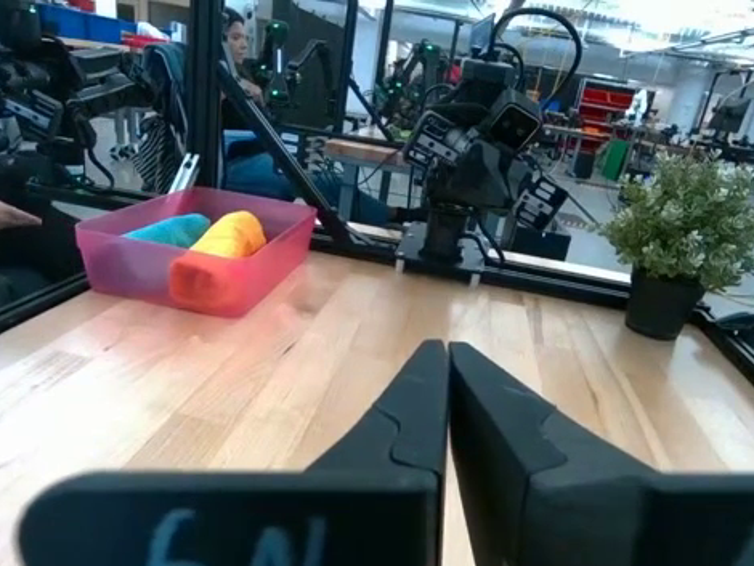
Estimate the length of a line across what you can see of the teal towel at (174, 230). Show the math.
True size ≈ 8.4 cm
Edges: (130, 230), (204, 230)
Size in pixels = 204 - 130 = 74 px
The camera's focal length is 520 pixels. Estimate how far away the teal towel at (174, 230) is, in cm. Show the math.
Distance from the camera = focal length * true size / size in pixels = 520 * 8.4 / 74 = 59.0 cm
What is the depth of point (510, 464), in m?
0.073
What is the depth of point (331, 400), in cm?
43.3
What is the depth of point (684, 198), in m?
0.572
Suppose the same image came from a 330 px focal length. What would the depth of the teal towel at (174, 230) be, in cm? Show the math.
Distance from the camera = focal length * true size / size in pixels = 330 * 8.4 / 74 = 37.5 cm
